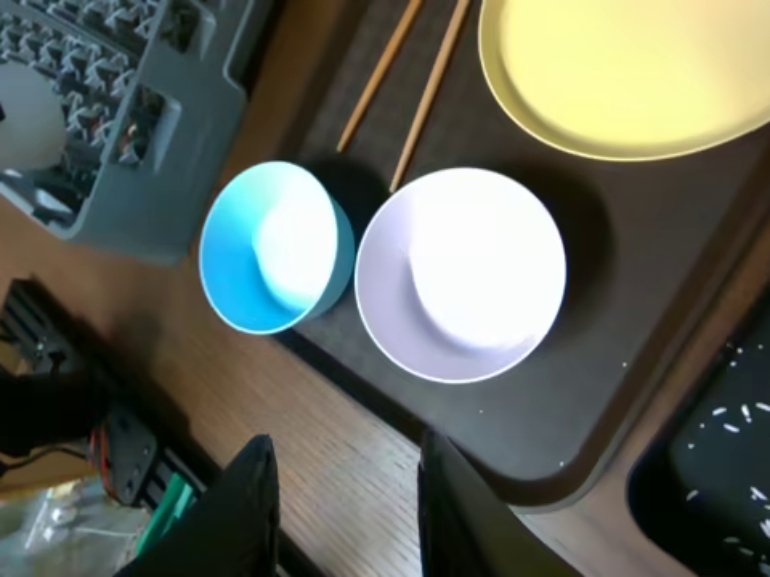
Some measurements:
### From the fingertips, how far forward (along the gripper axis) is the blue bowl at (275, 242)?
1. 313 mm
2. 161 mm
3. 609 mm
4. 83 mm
1

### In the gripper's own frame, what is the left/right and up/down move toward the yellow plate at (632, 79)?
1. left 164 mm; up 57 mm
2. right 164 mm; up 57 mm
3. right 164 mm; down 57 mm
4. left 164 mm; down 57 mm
2

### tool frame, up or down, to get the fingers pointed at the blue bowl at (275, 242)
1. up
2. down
2

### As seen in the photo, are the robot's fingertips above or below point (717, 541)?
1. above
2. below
1

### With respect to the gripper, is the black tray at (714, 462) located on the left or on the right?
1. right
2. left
1

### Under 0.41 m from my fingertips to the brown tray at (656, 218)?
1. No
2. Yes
2

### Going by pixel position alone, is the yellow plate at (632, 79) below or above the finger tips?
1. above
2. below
1

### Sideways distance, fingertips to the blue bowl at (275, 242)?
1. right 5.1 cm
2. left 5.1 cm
2

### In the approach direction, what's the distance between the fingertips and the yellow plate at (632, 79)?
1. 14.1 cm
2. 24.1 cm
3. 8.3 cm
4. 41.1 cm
2

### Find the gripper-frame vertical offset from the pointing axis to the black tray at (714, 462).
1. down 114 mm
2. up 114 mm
1

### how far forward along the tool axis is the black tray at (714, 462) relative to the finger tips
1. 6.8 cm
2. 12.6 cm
2

